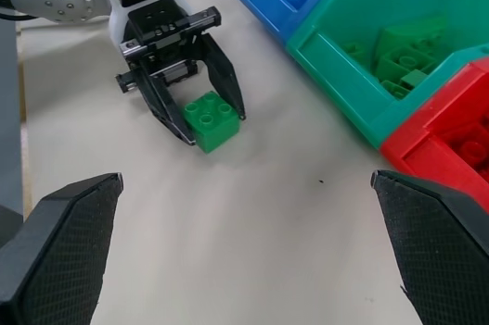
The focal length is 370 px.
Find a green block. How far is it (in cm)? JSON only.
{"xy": [211, 118], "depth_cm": 24.7}
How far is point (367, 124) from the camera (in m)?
0.233
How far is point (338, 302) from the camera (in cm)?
19.2
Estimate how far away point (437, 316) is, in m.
0.074
